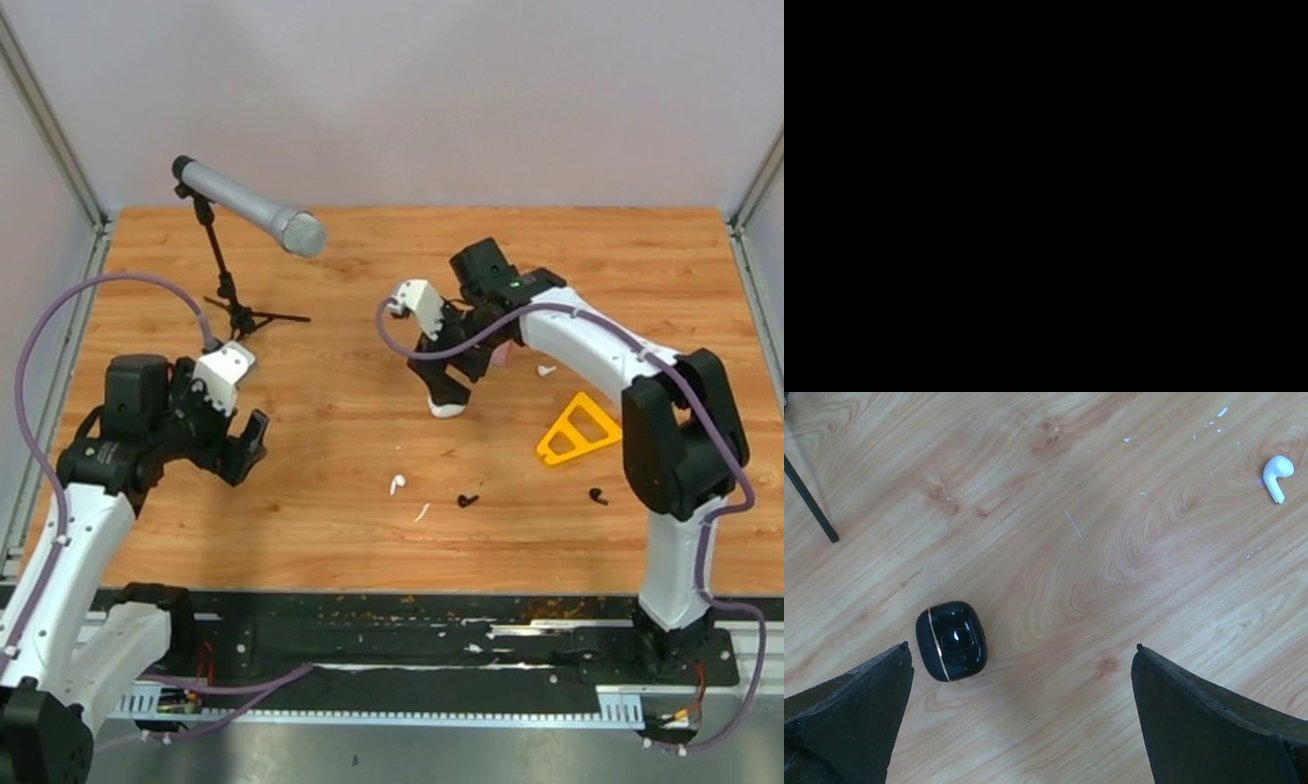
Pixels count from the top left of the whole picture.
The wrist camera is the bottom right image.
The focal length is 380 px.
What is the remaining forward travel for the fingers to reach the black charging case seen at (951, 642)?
about 6.1 centimeters
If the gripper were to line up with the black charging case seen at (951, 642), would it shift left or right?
left
